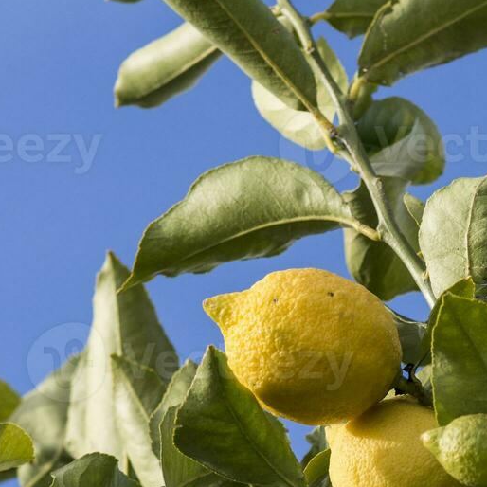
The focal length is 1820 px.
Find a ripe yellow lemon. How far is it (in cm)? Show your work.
Position in the image: (309, 345)
Endpoints: (205, 305), (396, 375)
Size in pixels = √((396 - 205)² + (375 - 305)²) = 203 px
Real size ≈ 8.5 cm
Depth = focal length · real size / size in pixels = 1820 · 8.5 / 203 = 76.2 cm
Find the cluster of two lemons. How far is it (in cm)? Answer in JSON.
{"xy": [347, 392], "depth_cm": 76.1}
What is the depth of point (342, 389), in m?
0.76
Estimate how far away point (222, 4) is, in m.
0.88
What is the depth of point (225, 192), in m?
0.90
